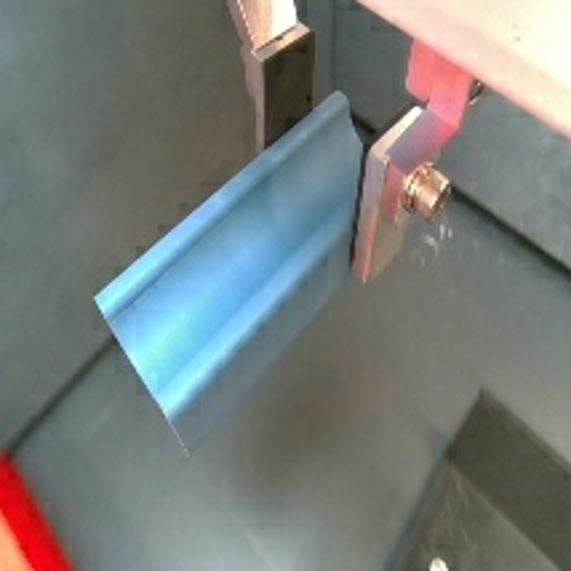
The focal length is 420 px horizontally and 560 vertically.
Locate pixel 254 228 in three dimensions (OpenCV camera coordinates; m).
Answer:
(-0.009, -0.013, 0.129)

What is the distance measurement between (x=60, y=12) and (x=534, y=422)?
358mm

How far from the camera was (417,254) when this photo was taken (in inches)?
12.54

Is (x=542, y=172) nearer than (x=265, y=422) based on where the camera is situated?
No

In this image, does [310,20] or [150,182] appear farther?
[310,20]

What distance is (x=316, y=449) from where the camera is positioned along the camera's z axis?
0.859ft

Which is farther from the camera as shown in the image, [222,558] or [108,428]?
[108,428]

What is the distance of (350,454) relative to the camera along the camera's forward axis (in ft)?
0.85

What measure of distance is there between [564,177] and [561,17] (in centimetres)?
28.6

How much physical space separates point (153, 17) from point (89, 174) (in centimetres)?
9.4

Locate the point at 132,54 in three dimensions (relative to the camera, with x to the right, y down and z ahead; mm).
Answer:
(-104, -118, 287)

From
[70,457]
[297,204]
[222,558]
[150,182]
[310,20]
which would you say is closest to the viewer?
[297,204]

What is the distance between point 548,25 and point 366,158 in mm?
56

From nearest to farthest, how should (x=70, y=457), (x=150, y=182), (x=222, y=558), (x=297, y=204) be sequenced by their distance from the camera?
(x=297, y=204) < (x=222, y=558) < (x=70, y=457) < (x=150, y=182)

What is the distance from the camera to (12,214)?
257 millimetres

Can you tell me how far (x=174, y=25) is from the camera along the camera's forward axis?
0.984 ft

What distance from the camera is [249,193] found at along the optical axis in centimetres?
13.1

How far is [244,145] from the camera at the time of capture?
33.6cm

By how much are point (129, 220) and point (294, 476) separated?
0.561 feet

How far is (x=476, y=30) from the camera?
0.07 metres

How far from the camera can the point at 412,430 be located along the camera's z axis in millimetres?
264

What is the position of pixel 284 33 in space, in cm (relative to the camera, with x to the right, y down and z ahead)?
(0.0, -6.3, 13.9)

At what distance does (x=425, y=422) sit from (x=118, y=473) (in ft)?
0.64
